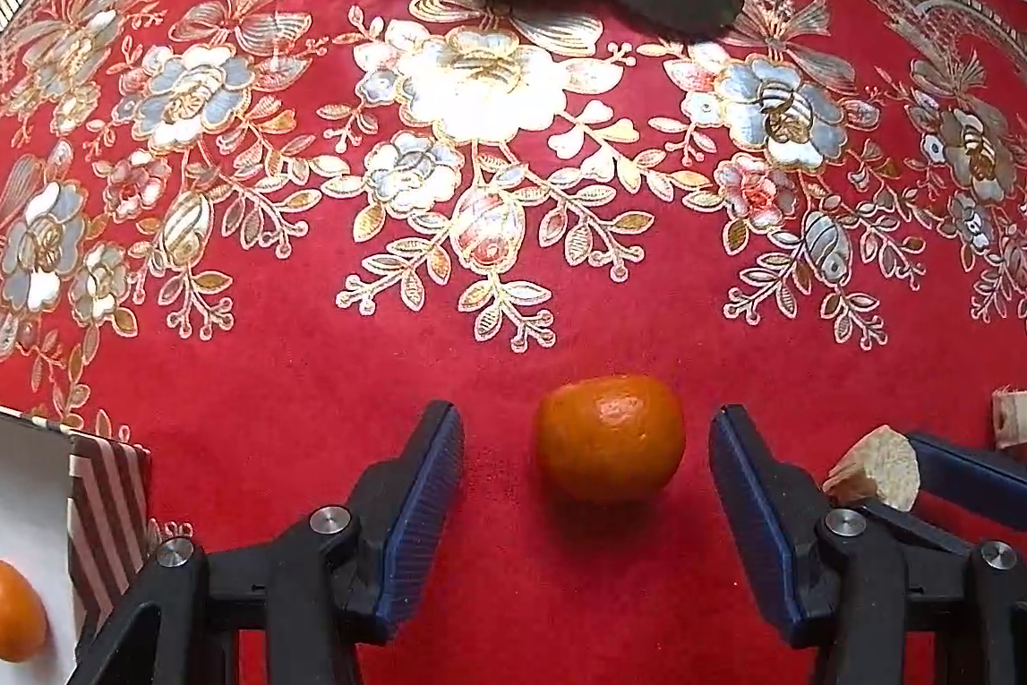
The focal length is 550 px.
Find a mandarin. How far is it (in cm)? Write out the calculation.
Position in the image: (613, 433)
Endpoints: (536, 446), (683, 432)
Apparent size = sqrt((683 - 536)**2 + (446 - 432)**2) = 148 px
Real size ~ 3.2 cm
Depth = focal length * real size / apparent size = 550 * 3.2 / 148 = 11.9 cm
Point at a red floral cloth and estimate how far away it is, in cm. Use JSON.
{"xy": [260, 191], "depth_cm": 14.4}
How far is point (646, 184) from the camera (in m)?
0.16
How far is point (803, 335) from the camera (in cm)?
15.6
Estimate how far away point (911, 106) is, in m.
0.20
